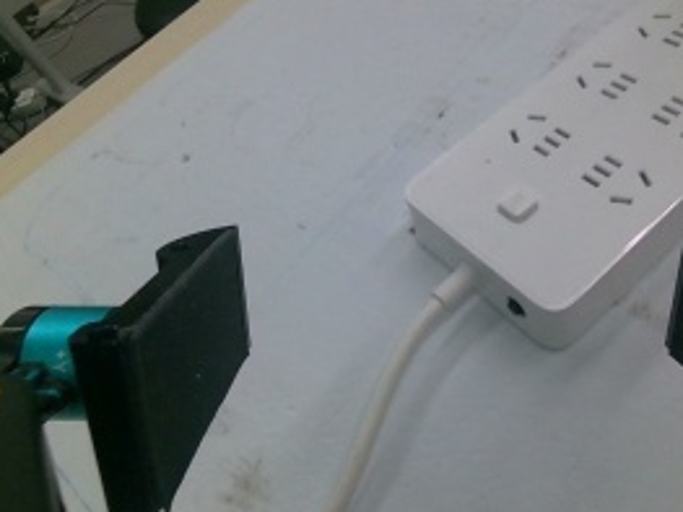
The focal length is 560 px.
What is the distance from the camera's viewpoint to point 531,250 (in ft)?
0.654

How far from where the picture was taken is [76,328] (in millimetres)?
83

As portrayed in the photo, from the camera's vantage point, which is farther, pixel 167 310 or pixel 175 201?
pixel 175 201

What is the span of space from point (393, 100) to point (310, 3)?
0.150 metres

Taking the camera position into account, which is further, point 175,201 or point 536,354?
point 175,201

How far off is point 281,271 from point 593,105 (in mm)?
160

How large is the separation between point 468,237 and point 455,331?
38 millimetres

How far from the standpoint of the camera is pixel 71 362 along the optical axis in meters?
0.081

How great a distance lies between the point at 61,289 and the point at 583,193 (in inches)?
10.15

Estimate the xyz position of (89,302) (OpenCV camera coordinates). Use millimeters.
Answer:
(-123, 23, 293)

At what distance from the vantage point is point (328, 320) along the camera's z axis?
24.3 centimetres

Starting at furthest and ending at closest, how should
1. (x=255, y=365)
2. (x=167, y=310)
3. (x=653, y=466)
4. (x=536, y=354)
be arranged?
(x=255, y=365) > (x=536, y=354) > (x=653, y=466) > (x=167, y=310)

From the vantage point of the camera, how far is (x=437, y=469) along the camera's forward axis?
0.626ft

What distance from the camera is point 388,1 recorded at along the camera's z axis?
0.403 metres

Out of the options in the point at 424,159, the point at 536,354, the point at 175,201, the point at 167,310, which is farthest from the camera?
the point at 175,201

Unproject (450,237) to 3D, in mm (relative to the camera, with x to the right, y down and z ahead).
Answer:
(43, -7, 216)

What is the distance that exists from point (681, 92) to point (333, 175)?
6.67 inches

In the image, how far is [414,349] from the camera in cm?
21.3

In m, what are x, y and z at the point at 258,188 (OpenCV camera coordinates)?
(-0.044, -0.037, 0.311)

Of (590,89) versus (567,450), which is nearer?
(567,450)

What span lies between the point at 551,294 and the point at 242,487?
0.428 ft

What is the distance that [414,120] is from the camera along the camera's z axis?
31.1 cm

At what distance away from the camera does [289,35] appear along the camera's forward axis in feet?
1.334
